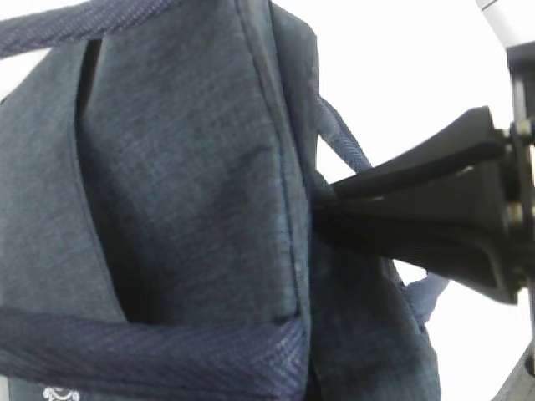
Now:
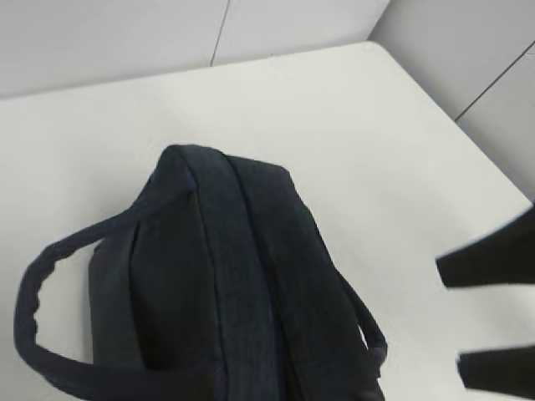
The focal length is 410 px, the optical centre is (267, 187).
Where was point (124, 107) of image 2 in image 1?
out of view
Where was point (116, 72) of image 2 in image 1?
out of view
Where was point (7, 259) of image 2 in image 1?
out of view
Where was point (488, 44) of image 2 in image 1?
out of view
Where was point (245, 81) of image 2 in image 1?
out of view
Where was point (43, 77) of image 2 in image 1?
out of view
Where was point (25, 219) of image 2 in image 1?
out of view
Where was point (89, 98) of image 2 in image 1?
out of view
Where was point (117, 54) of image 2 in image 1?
out of view
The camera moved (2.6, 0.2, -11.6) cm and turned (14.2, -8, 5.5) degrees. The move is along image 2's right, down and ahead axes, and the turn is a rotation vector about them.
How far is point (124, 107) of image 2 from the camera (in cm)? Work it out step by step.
In image 1: out of view, so can't triangulate
Depth ≈ 49.8 cm
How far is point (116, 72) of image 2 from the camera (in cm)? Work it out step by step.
In image 1: out of view, so can't triangulate
Depth ≈ 51.8 cm
